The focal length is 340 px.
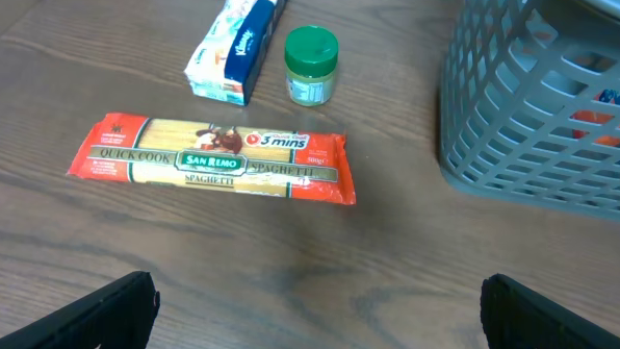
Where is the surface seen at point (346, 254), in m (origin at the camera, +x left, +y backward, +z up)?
(-0.041, -0.372, -0.088)

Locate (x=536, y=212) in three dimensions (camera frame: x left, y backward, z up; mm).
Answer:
(-279, -406, -46)

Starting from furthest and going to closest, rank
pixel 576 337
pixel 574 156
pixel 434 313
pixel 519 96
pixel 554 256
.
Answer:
pixel 554 256 → pixel 434 313 → pixel 574 156 → pixel 519 96 → pixel 576 337

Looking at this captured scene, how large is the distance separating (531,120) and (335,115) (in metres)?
0.24

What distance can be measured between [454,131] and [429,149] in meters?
0.08

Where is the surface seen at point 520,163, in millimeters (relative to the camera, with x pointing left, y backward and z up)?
(-198, -310, 11)

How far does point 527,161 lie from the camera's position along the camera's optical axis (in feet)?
1.00

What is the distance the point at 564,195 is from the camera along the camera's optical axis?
0.36 m

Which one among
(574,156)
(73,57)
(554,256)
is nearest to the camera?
(574,156)

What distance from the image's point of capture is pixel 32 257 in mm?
356

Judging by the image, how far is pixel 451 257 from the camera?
375 millimetres

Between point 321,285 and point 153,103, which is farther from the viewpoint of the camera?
point 153,103

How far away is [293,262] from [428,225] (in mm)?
162

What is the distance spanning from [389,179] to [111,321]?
371 mm

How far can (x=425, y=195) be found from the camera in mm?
410

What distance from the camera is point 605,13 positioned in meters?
0.16

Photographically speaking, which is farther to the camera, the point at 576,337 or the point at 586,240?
the point at 586,240

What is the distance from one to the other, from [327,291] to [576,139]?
0.26 metres

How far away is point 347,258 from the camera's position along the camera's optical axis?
14.59 inches

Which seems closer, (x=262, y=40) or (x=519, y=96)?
(x=519, y=96)

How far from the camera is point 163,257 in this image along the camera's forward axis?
36.2 centimetres

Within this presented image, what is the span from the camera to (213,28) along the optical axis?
44.9 cm

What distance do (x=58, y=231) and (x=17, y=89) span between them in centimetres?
23.1
